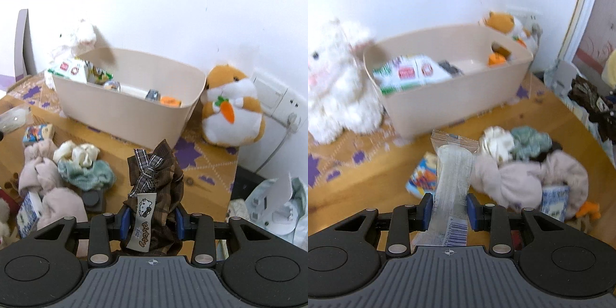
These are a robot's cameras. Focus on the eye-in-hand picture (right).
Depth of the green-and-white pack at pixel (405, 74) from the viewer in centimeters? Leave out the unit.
20.5
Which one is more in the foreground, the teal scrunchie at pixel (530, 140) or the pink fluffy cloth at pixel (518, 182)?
pink fluffy cloth
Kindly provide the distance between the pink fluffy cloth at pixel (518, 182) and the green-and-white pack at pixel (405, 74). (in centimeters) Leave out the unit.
20.2
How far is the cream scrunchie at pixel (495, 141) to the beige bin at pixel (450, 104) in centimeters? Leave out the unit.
8.7
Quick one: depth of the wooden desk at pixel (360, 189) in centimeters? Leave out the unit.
24.4
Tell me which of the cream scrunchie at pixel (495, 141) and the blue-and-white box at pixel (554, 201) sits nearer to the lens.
blue-and-white box
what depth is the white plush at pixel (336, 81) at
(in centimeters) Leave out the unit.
19.9
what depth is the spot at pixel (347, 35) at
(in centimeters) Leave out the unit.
18.0
